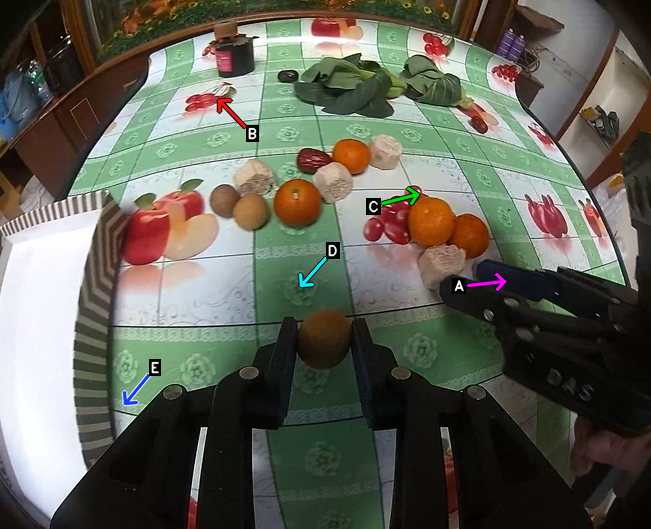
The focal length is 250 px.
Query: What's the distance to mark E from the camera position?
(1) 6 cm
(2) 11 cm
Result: 2
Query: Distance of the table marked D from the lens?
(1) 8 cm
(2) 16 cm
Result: 2
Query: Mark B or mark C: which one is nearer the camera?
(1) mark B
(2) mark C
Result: 2
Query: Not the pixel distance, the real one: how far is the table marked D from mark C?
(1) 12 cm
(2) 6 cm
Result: 1
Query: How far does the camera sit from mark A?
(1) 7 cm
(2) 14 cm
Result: 2
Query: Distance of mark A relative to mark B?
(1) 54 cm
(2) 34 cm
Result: 2
